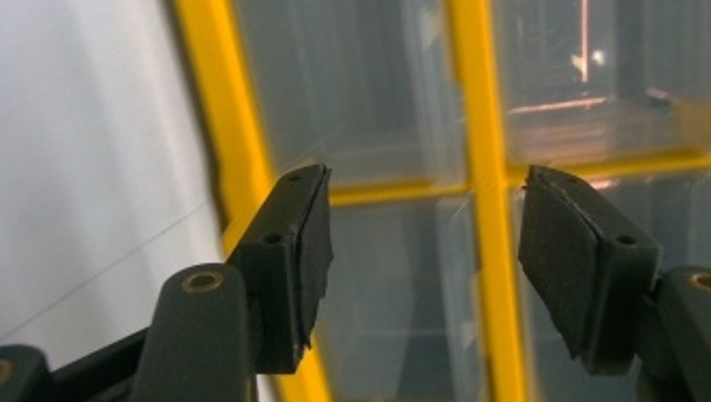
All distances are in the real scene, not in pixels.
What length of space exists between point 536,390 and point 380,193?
115 mm

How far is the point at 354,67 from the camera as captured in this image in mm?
176

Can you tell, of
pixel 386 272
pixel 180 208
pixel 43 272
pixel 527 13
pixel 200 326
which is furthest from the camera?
pixel 386 272

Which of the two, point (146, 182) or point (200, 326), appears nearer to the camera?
point (200, 326)

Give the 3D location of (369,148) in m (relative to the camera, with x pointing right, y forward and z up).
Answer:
(0.006, 0.185, 0.021)

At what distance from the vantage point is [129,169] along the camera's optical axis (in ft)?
0.525

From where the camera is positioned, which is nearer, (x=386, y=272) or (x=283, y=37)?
(x=283, y=37)

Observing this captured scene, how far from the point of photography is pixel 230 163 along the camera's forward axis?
0.191 metres

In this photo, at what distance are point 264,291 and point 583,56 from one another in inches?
5.60

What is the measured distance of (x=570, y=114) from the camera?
16.4cm

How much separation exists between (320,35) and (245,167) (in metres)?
0.060

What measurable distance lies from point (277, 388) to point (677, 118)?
0.213m

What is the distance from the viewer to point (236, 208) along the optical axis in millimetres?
195

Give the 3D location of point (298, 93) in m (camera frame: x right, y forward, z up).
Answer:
(-0.022, 0.184, 0.043)

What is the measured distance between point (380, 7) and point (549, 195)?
0.106 meters

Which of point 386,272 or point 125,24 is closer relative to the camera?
point 125,24

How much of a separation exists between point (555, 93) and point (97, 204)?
0.157 m

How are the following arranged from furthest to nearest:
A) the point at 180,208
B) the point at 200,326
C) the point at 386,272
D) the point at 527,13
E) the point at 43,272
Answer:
1. the point at 386,272
2. the point at 180,208
3. the point at 527,13
4. the point at 43,272
5. the point at 200,326

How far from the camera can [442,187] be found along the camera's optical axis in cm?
18.0

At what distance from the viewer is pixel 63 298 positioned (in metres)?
0.133

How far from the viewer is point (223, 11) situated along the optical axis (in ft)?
0.574

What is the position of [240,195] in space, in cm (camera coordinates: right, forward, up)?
(-4.6, 19.3, 0.2)

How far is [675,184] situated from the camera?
16.1 centimetres
